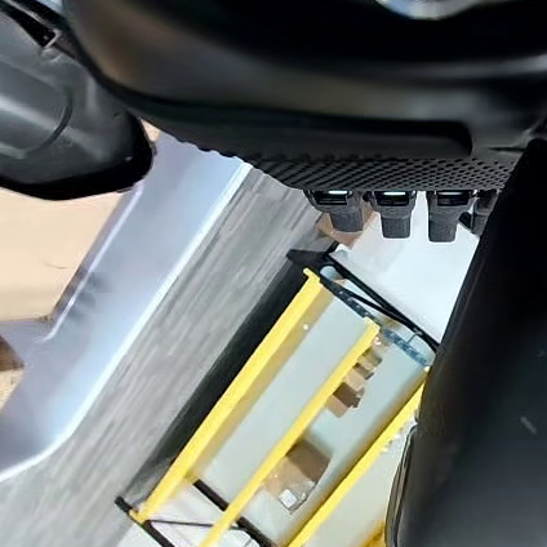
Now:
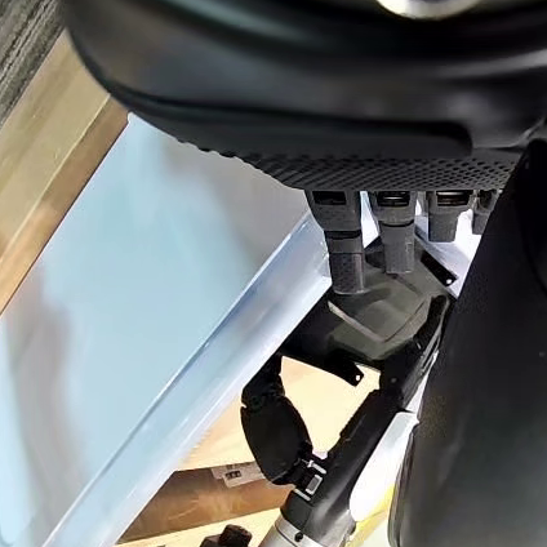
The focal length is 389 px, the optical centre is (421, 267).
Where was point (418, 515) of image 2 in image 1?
on the gripper
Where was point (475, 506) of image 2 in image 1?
on the gripper
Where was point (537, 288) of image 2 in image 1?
on the gripper
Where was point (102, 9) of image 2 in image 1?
on the gripper
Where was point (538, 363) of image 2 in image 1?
on the gripper
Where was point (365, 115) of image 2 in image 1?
on the gripper
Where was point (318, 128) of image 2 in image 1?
on the gripper
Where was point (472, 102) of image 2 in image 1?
on the gripper
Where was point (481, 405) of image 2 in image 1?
on the gripper
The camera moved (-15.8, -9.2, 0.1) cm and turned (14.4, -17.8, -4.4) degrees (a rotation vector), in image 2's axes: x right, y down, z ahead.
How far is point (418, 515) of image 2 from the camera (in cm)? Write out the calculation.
In image 1: it moves with the camera, so can't triangulate
Depth by eye ≈ 8.4 cm
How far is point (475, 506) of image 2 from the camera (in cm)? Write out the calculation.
In image 1: it moves with the camera, so can't triangulate
Depth by eye ≈ 7.4 cm
